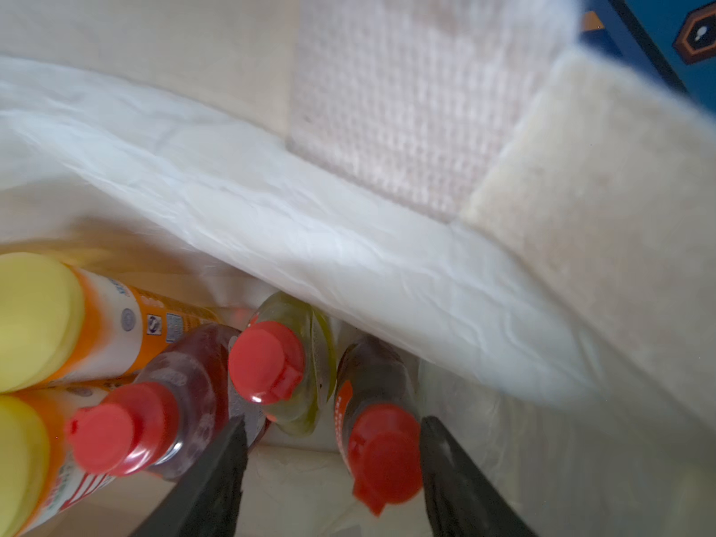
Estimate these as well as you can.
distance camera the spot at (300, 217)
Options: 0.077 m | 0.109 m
0.077 m
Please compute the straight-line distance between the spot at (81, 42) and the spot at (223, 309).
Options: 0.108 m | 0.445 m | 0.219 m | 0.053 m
0.219 m
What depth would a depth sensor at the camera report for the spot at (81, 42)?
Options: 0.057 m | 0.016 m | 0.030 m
0.057 m
